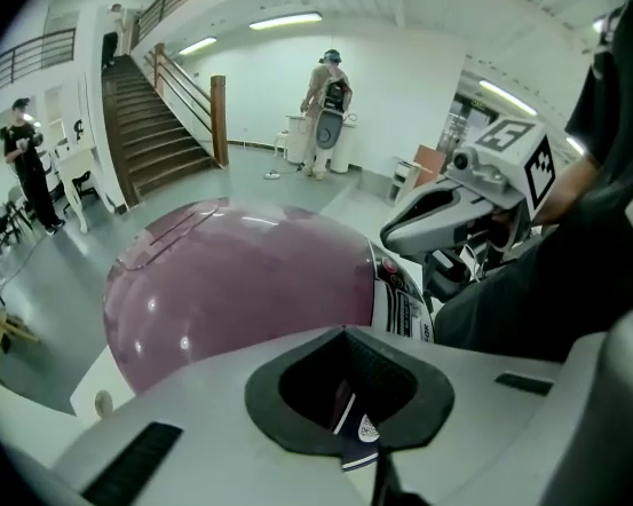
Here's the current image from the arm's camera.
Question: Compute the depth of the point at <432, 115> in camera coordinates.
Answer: 1.71 m.

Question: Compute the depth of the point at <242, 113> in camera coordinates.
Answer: 2.87 m.

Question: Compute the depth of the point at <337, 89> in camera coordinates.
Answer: 1.41 m.

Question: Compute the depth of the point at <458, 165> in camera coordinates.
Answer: 0.14 m.

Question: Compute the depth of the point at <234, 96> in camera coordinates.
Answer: 2.67 m.

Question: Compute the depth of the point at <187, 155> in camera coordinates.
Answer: 1.99 m.

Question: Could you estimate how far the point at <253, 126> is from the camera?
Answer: 2.97 m.

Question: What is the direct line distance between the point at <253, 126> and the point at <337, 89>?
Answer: 2.33 m.

